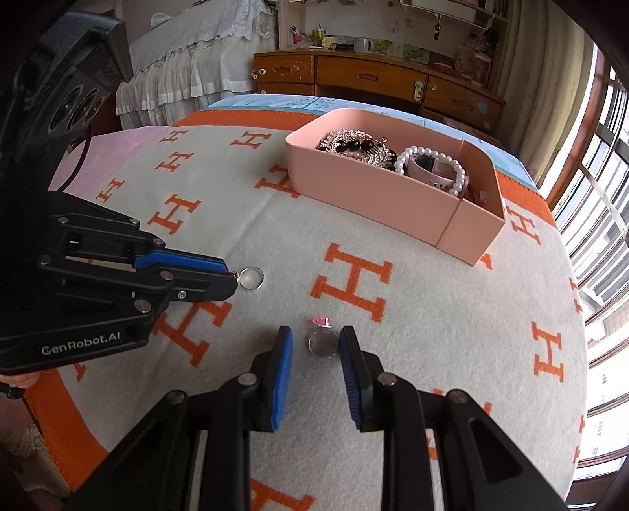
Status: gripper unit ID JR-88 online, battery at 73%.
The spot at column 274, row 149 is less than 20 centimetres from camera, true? no
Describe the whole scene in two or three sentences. Black gripper jaws with blue pads reach over a table covered with a pale cloth patterned with orange letter H shapes, where a ring stands between the nearest jaws and another gripper holds a second ring. A box of bracelets and other jewellery sits further back on the table. Behind it are a wooden piece of furniture with drawers, a white ruffled cover, and a window with a curtain on the right.
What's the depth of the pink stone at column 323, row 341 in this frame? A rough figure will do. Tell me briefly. About 13 centimetres from the camera.
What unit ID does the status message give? The unit ID is JR-88.
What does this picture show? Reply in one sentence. It shows robot-style grippers handling small rings on a patterned tablecloth, with an open box of jewellery nearby.
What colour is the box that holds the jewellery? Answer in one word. Pink
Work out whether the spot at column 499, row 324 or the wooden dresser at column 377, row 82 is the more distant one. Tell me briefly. The wooden dresser at column 377, row 82, it's more distant.
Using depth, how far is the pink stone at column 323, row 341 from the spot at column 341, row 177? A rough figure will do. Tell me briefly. Somewhere around 11 centimetres.
